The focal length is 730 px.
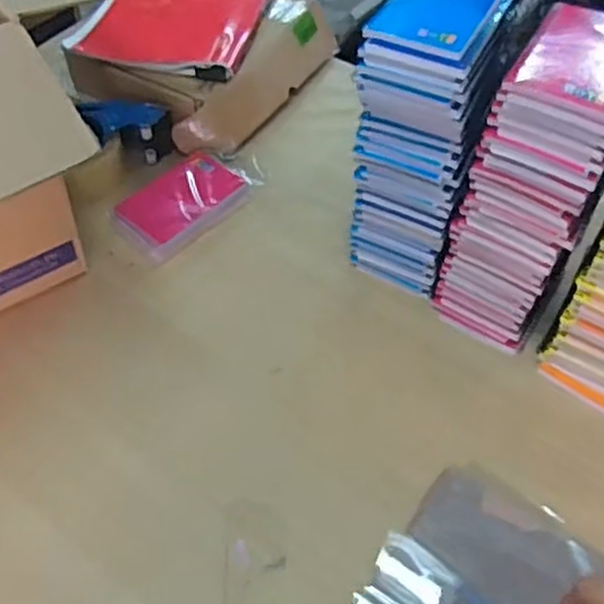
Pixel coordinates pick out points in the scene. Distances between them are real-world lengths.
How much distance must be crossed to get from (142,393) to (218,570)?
0.612 feet

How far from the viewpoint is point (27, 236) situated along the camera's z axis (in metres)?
0.693

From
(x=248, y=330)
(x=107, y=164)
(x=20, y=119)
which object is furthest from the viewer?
(x=107, y=164)

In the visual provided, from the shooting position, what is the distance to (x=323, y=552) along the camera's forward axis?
0.603 m

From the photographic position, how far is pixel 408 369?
28.34 inches

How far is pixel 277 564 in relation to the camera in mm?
588

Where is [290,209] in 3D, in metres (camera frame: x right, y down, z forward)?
(-0.013, -0.106, 0.826)

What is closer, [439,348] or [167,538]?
[167,538]

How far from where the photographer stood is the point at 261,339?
28.61 inches

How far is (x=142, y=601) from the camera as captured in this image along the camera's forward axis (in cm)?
56.6

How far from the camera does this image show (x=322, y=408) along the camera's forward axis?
67.9 centimetres

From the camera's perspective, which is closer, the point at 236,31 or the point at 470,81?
the point at 470,81

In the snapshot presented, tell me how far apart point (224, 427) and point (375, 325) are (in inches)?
7.54

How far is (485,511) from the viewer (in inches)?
24.95

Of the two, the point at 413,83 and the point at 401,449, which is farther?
the point at 401,449

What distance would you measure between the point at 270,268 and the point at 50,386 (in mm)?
253

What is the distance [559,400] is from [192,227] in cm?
41.4

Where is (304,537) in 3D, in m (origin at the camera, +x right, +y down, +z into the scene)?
(0.001, 0.191, 0.605)

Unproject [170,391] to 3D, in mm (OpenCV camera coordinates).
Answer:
(-125, 85, 692)

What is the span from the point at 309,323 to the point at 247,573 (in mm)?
256

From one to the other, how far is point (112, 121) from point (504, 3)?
474 mm

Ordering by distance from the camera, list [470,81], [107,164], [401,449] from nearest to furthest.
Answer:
[470,81] → [401,449] → [107,164]

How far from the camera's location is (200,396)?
0.687 meters
